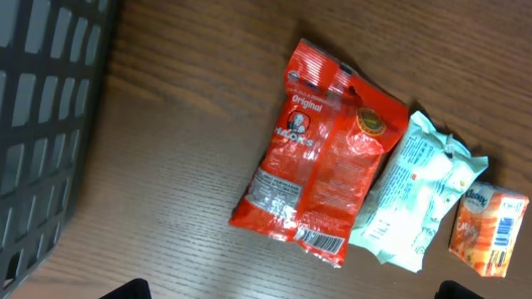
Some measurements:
Query: Seen from the camera, in which direction would pushing the pale teal packet seen at (416, 197) sideways never bring it nearer to the red snack packet seen at (317, 152): left or right?
1: left
2: right
Result: 2
Query: Picture a shutter sliding up over the image from the bottom. Which gets covered first: the red snack packet seen at (317, 152) or the pale teal packet seen at (416, 197)?
1: the red snack packet
2: the pale teal packet
Result: 2
Query: If the arm is centered on the pale teal packet seen at (416, 197) and needs to be centered on the red snack packet seen at (317, 152), does it move left or right in the camera view?
1: right
2: left
Result: 2
